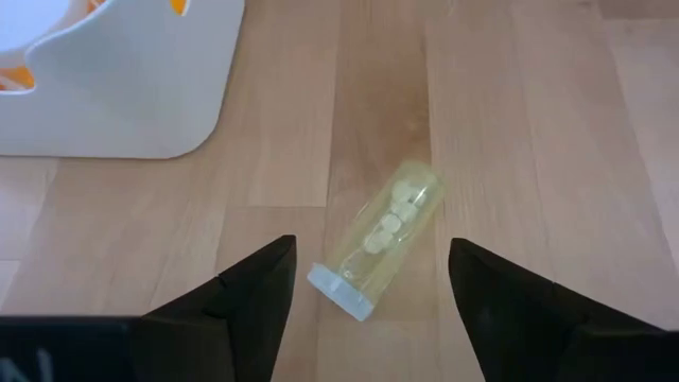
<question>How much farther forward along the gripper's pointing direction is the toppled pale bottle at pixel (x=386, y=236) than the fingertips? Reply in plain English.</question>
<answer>Looks like 0.033 metres.</answer>
